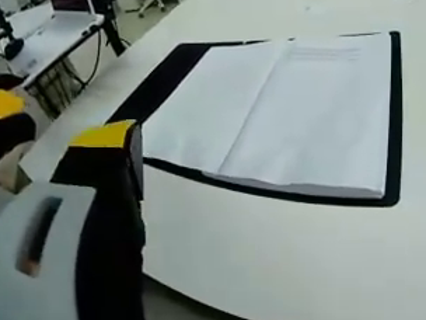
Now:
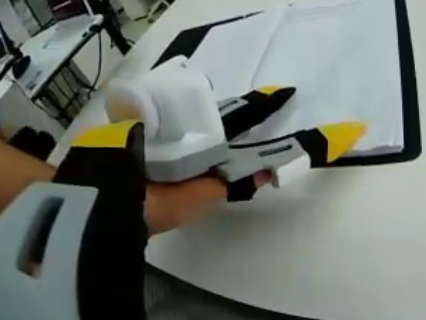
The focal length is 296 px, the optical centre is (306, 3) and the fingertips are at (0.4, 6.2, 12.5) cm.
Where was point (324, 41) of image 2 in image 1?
[321, 85]
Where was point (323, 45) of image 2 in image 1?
[319, 89]
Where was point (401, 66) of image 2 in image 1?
[390, 120]
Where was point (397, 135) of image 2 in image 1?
[379, 182]
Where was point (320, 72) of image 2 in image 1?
[314, 116]
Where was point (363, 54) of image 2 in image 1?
[357, 103]
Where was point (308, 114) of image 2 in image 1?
[299, 154]
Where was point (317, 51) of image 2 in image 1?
[313, 94]
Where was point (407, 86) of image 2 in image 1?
[393, 139]
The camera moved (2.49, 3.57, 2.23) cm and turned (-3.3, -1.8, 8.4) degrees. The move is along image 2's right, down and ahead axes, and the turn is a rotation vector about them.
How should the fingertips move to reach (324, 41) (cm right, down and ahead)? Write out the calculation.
Match in image 1: (321, 85)
Lens distortion: too large to triangulate
Depth ≈ 39.0 cm
Right of the camera = (x − centre x) × depth / focal length = (324 − 306) × 39.0 / 296 = 2.4 cm
Down from the camera = (y − centre y) × depth / focal length = (41 − 3) × 39.0 / 296 = 5.0 cm
From the fingertips = (right, down, depth) − fingertips = (2.4, 5.0, 39.0) − (0.4, 6.2, 12.5) = (2.0, -1.2, 26.5) cm
Between the fingers? no
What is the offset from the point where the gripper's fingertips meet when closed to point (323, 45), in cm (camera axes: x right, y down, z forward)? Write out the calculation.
Match in image 1: (319, 89)
Lens distortion: too large to triangulate
Depth ≈ 38.1 cm
Right of the camera = (x − centre x) × depth / focal length = (323 − 306) × 38.1 / 296 = 2.2 cm
Down from the camera = (y − centre y) × depth / focal length = (45 − 3) × 38.1 / 296 = 5.4 cm
From the fingertips = (right, down, depth) − fingertips = (2.2, 5.4, 38.1) − (0.4, 6.2, 12.5) = (1.8, -0.8, 25.6) cm
Between the fingers? no
